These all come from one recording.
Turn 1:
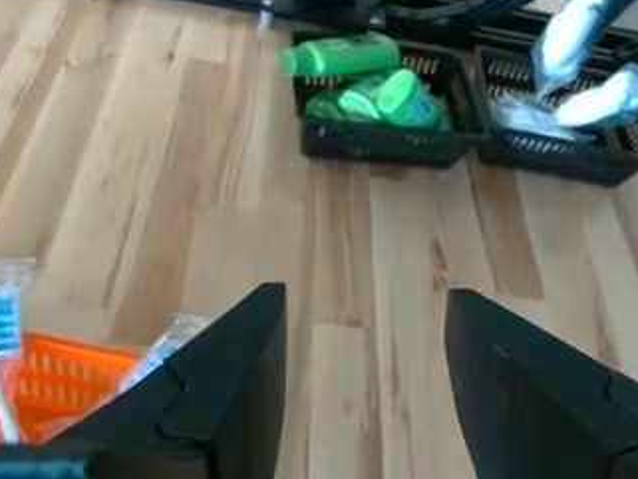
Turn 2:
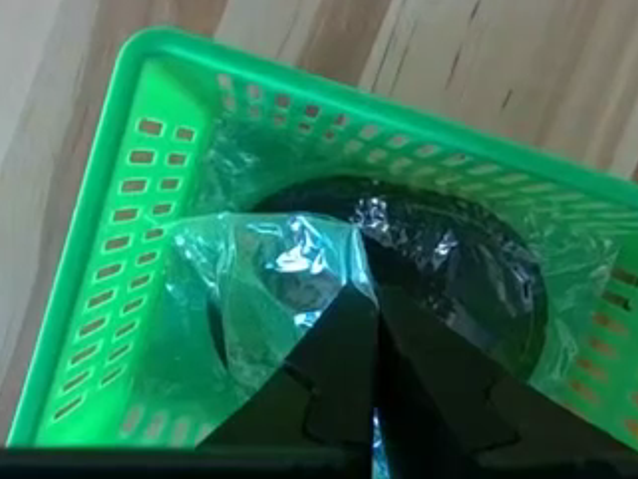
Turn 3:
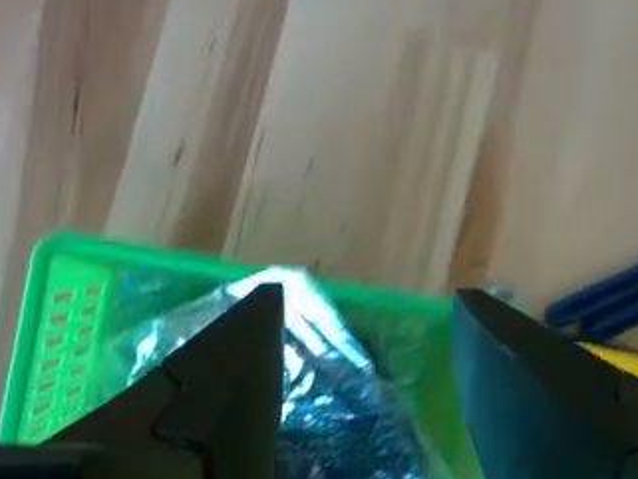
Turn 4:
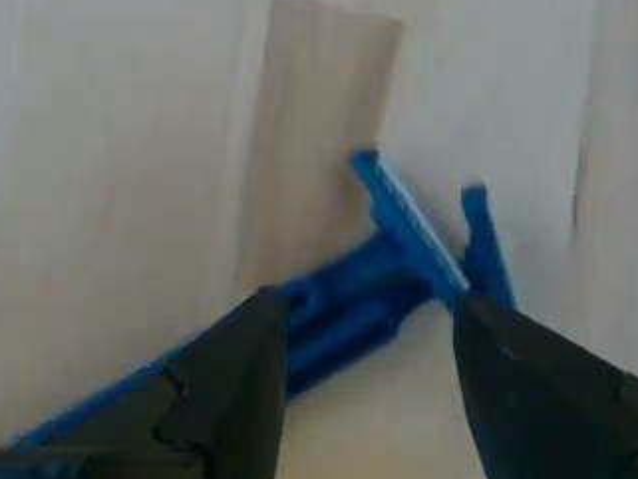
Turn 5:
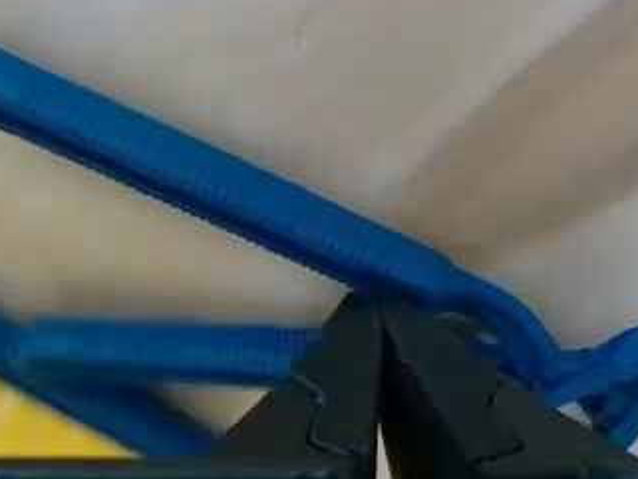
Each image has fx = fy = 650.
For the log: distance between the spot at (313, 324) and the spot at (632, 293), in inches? ~2 inches
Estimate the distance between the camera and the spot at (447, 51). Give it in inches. ~4 inches
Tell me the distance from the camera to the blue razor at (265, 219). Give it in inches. ~4 inches
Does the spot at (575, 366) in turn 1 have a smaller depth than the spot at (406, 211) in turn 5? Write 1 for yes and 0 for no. 1
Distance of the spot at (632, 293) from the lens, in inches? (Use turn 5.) ~4 inches
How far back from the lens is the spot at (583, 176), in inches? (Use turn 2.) ~5 inches
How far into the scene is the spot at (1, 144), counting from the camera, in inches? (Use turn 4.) ~5 inches
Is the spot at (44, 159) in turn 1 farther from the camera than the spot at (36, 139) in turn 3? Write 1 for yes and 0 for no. 1
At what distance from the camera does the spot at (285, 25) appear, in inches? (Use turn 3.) ~10 inches
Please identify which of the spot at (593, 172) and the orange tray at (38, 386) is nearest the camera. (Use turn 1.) the orange tray at (38, 386)
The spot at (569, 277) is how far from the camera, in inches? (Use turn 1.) ~20 inches
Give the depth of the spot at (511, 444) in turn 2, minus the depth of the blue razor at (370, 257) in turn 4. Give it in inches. -3 inches
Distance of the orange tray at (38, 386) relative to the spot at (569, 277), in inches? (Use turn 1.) ~15 inches
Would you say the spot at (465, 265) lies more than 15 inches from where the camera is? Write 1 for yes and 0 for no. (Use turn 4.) 0
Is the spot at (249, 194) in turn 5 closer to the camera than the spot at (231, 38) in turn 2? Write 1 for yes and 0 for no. 1
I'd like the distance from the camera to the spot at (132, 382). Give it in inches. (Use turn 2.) ~7 inches
